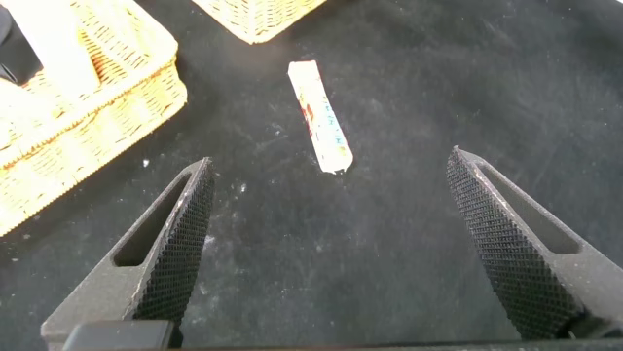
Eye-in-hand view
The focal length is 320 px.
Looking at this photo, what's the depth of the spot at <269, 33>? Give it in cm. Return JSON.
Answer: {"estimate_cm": 37.0}
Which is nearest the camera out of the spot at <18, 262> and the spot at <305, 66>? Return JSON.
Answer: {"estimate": "spot at <18, 262>"}
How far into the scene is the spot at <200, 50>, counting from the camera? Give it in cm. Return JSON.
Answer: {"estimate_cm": 35.2}
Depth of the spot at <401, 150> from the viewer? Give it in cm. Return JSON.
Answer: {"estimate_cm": 33.2}
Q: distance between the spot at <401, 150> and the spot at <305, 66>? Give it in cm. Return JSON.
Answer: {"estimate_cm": 13.7}
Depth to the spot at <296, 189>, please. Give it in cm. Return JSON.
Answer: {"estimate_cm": 29.6}
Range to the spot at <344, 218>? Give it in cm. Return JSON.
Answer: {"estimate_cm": 29.0}
